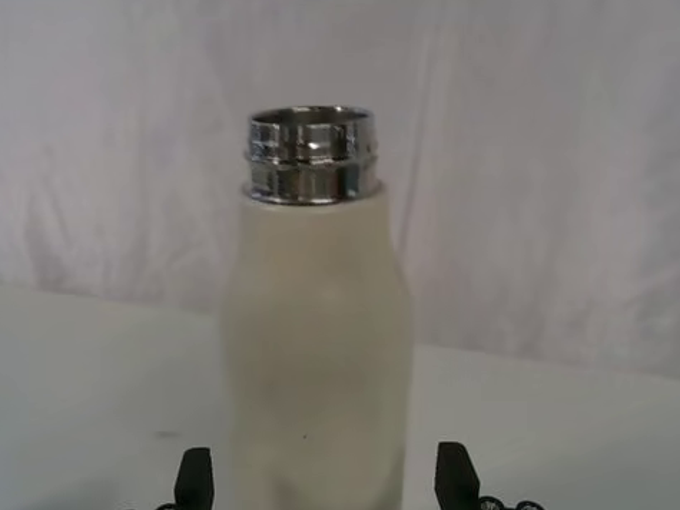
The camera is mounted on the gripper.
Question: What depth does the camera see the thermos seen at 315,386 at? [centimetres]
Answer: 16.2 centimetres

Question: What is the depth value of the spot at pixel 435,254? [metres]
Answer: 0.508 metres

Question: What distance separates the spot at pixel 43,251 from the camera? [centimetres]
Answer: 64.3 centimetres

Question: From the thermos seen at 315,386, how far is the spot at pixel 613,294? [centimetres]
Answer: 39.7 centimetres

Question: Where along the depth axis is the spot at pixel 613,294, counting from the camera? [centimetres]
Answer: 48.2 centimetres

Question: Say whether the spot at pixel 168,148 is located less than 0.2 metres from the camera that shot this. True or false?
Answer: False

